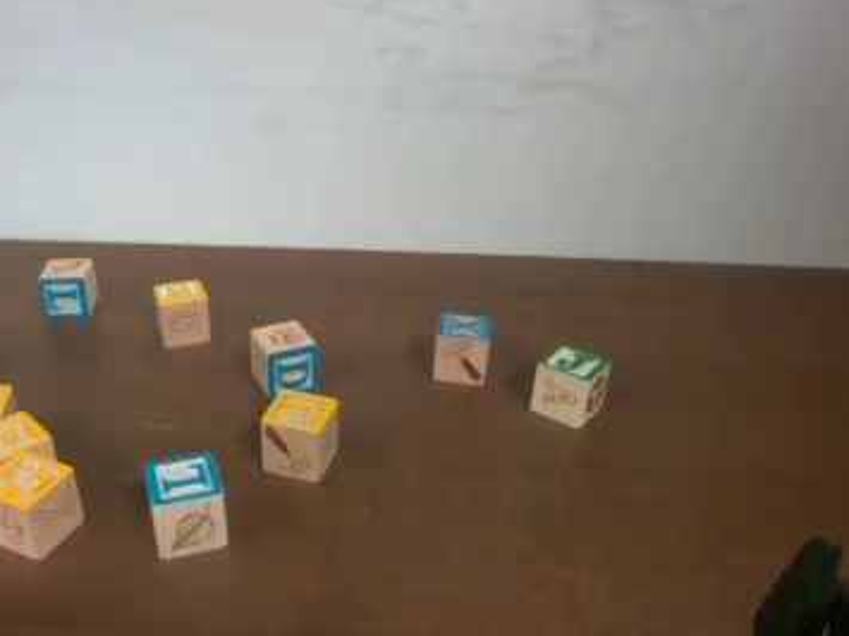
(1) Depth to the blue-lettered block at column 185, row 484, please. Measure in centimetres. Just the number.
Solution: 33.3
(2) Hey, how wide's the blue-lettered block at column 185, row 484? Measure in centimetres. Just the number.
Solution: 3.1
